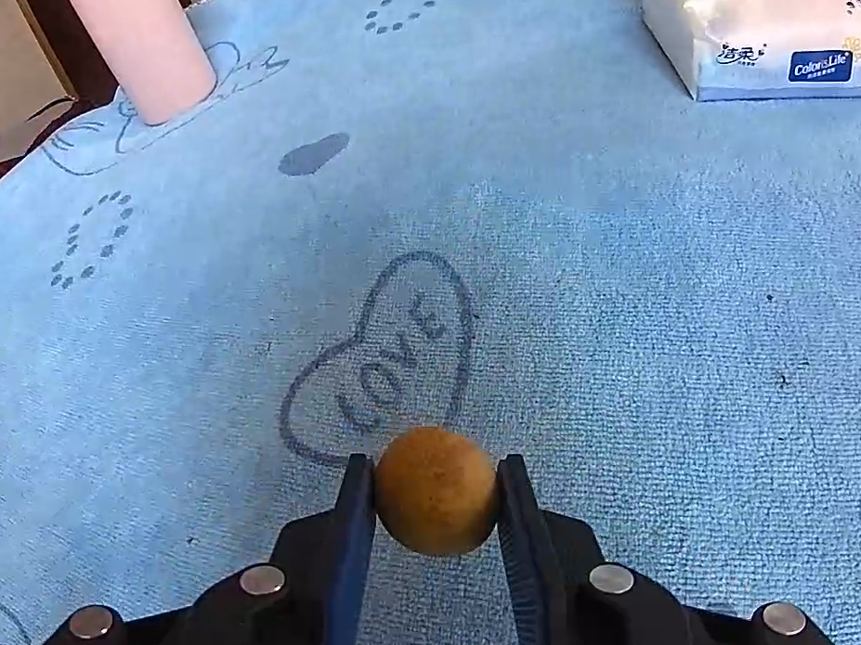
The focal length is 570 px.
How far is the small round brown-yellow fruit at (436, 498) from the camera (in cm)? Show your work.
Real size ~ 2.7 cm
Endpoints: (436, 427), (436, 555)
Size in pixels = 555 - 427 = 128 px
Depth = focal length * real size / size in pixels = 570 * 2.7 / 128 = 12.0 cm
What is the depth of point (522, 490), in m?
0.105
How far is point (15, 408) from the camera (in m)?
0.202
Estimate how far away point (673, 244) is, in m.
0.179
